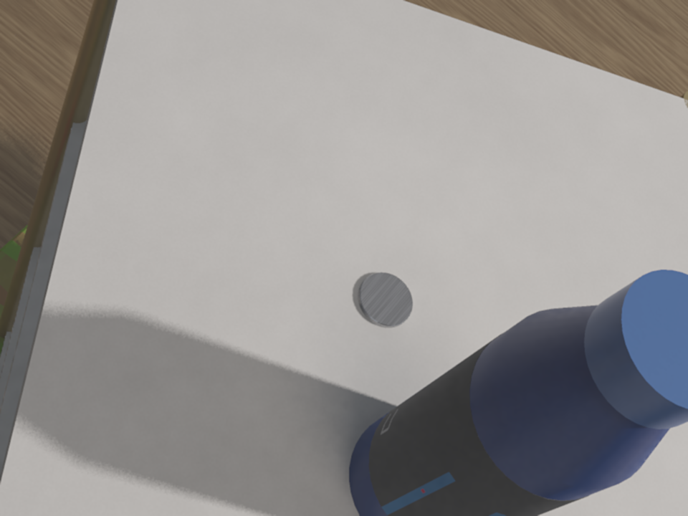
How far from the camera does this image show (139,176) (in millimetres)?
325

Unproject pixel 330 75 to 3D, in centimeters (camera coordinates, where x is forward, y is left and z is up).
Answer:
(36.9, 0.5, 6.3)

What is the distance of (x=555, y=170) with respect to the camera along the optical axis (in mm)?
391

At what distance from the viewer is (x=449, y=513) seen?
0.891 feet

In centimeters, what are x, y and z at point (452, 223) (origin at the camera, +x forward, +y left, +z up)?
(36.3, -3.7, 1.2)

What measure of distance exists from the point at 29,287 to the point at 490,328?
0.32 m

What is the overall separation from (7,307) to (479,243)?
40.2 centimetres

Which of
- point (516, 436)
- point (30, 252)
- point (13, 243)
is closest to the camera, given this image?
point (516, 436)

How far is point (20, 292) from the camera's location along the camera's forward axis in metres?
0.65

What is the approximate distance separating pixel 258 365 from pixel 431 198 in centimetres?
9.1

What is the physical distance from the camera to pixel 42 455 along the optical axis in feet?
0.92

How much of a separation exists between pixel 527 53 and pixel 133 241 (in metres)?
0.18

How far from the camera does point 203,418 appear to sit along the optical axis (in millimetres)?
301

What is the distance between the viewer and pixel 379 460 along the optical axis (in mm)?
292

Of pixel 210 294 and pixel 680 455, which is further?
pixel 680 455

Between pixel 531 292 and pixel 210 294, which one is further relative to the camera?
pixel 531 292

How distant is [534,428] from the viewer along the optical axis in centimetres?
23.0
